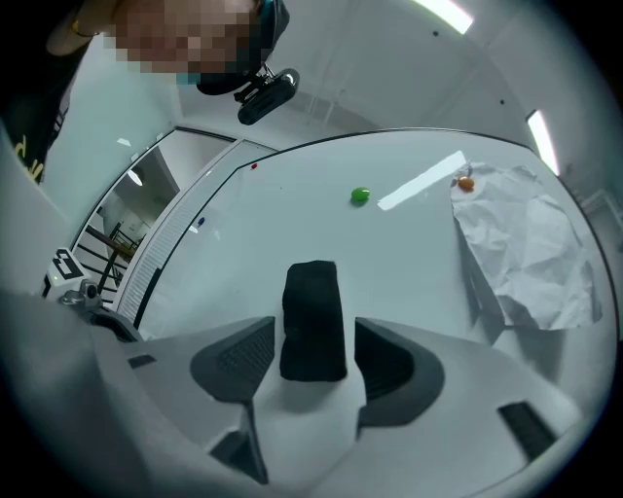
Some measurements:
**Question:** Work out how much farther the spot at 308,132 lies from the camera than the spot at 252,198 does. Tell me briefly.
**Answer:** The spot at 308,132 sits 113.8cm further back.

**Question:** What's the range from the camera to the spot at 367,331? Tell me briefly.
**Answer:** The camera is 7.4cm from the spot at 367,331.

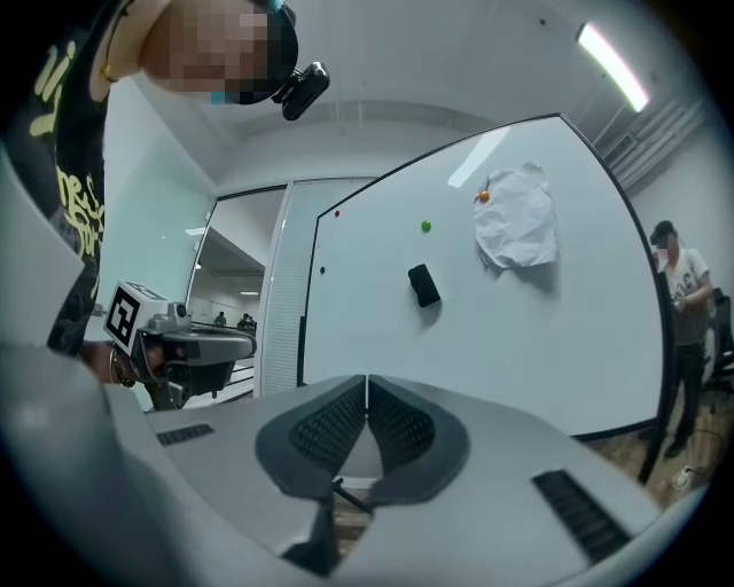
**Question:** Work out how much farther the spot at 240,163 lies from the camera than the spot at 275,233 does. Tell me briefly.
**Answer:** The spot at 240,163 sits 34.6cm further back.

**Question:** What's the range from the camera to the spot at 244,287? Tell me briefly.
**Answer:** The camera is 326.2cm from the spot at 244,287.

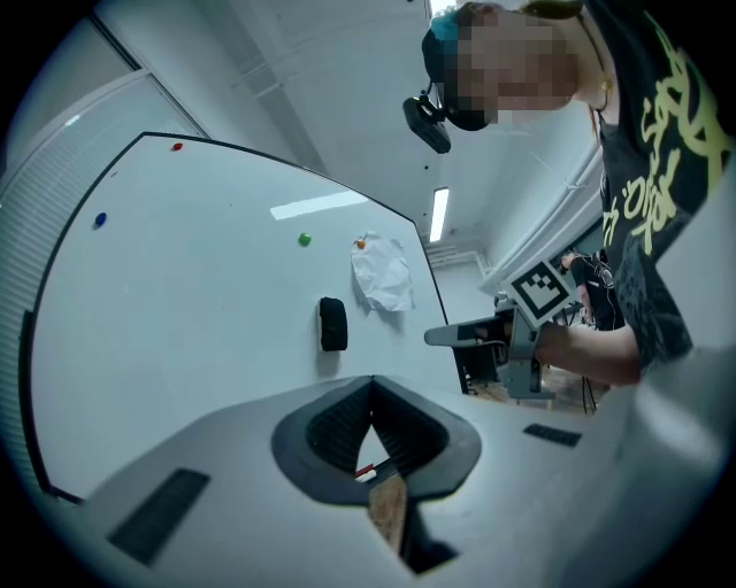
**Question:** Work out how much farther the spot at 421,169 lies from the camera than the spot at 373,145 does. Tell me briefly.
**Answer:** The spot at 421,169 sits 37.1cm further back.

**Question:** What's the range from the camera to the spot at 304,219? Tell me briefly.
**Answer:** The camera is 44.2cm from the spot at 304,219.

